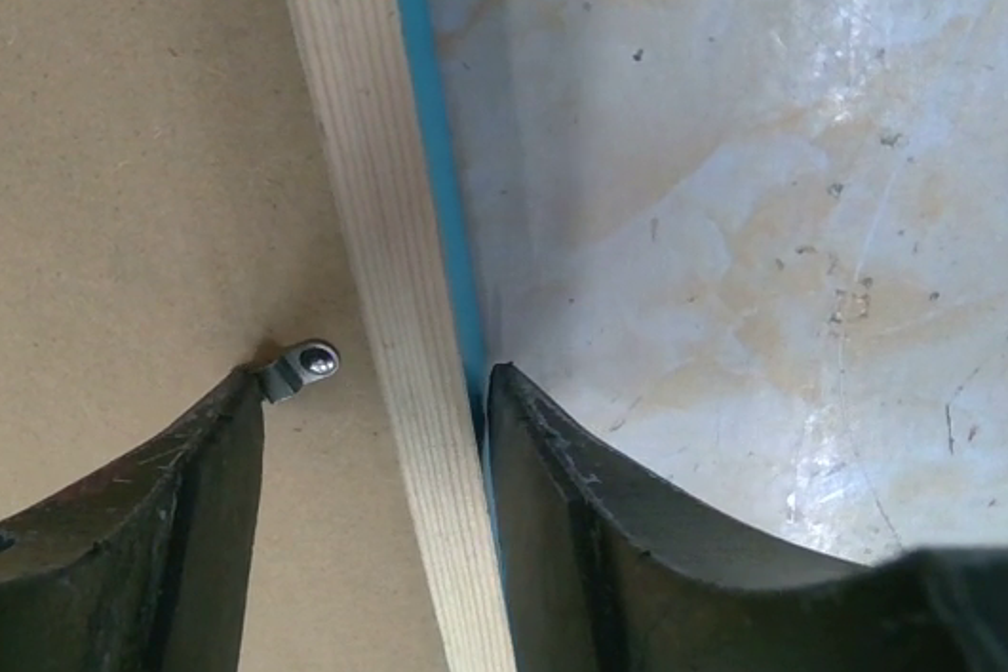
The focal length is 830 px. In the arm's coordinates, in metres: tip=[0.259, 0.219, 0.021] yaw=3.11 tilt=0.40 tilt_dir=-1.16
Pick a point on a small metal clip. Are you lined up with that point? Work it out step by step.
Small metal clip: at (307, 364)
Going straight down, the gripper lands at: (380, 371)
Offset right in the picture ≈ -0.014 m
Offset up in the picture ≈ 0.001 m
Picture right, in the arm's axes = (cos(yaw), sin(yaw)) = (cos(3.11), sin(3.11)) = (-1.000, 0.032)
Picture up, in the arm's axes = (-sin(yaw), cos(yaw)) = (-0.032, -1.000)
Move = offset right · picture right + offset up · picture up = -0.014 · (-1.000, 0.032) + 0.001 · (-0.032, -1.000) = (0.014, -0.001) m
Goal = tip + move = (0.259, 0.219) + (0.014, -0.001) = (0.273, 0.218) m
Length of the move = √(0.014² + (-0.001)²) = 0.014 m
Lined up (within 0.02 m)? 0.014 < 0.02, so yes
